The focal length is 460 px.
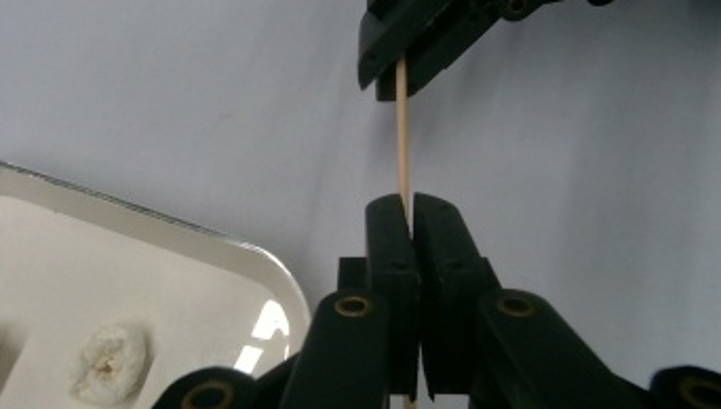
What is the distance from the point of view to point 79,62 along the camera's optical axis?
0.184 meters

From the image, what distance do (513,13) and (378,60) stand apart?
0.038 metres

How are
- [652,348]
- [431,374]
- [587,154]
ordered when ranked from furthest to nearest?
[587,154] > [652,348] > [431,374]

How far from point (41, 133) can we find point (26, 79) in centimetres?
2.7

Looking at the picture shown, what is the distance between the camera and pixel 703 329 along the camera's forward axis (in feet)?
0.482

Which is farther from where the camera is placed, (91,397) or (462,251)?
(91,397)

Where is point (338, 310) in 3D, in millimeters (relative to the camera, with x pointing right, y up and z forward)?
(-3, -16, 69)

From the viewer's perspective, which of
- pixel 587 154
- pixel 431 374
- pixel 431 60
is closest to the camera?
pixel 431 374

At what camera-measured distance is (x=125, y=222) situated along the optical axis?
0.150 m

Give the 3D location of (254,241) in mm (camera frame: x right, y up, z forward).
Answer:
(-37, -13, 159)

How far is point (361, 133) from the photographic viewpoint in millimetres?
171

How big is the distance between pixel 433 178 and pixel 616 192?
0.065 meters

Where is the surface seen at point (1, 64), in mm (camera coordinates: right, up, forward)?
(-145, 57, 183)

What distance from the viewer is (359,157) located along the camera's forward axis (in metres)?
0.169

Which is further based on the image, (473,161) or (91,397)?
(473,161)

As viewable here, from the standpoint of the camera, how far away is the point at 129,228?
15.3 centimetres

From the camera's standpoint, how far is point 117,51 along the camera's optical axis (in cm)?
18.5

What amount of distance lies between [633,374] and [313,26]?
0.171 m

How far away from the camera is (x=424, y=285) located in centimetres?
8.3

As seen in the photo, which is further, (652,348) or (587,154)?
(587,154)

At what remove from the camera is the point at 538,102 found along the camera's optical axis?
174mm

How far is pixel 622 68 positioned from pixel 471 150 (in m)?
0.071

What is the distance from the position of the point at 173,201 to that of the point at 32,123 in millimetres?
67
